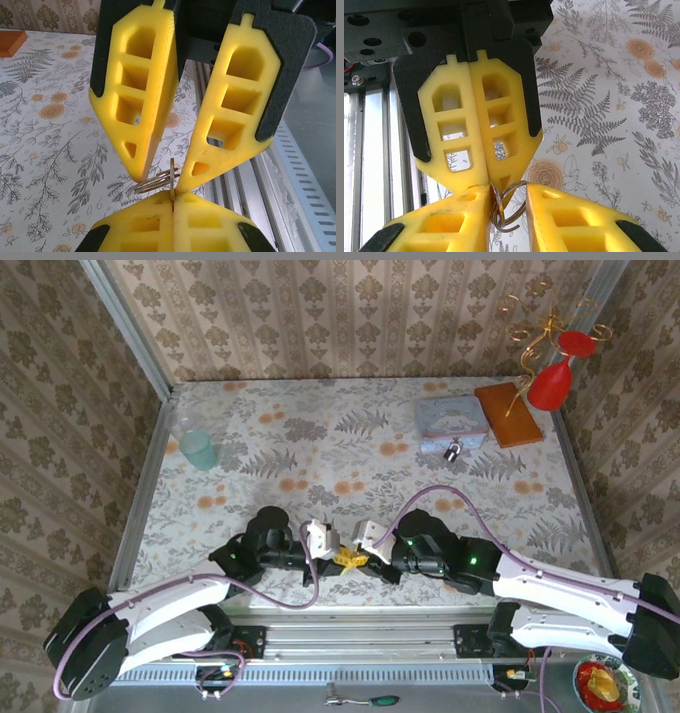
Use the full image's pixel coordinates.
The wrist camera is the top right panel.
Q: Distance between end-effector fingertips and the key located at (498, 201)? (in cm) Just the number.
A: 0.4
